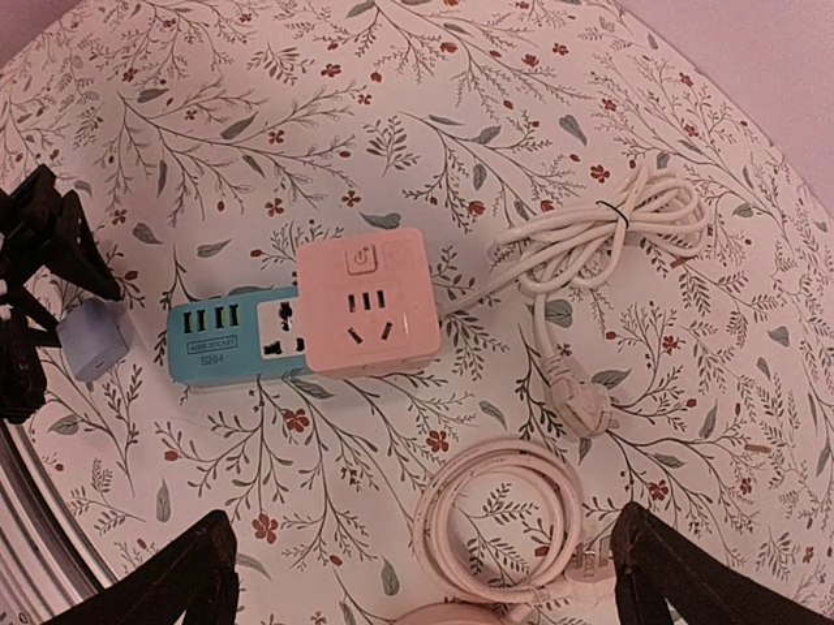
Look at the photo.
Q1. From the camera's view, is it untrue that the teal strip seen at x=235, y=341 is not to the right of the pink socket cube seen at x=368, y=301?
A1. No

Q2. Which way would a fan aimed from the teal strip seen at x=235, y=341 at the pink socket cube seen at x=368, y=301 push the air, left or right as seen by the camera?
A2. Right

